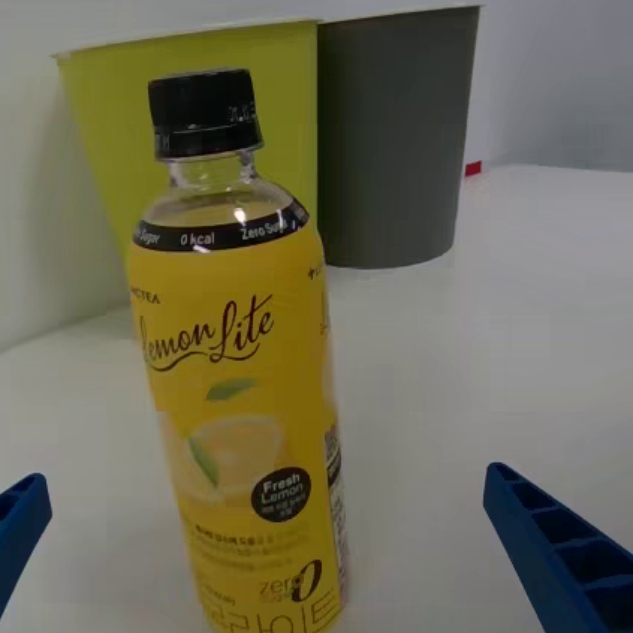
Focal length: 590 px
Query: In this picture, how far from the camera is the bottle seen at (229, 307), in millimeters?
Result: The bottle seen at (229, 307) sits about 163 millimeters away.
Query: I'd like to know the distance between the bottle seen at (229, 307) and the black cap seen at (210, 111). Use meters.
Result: Around 0.053 meters, point to point.
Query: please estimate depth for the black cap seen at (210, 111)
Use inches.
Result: Depth: 6.2 inches.
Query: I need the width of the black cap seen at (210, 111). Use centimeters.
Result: 2.1 centimeters or so.
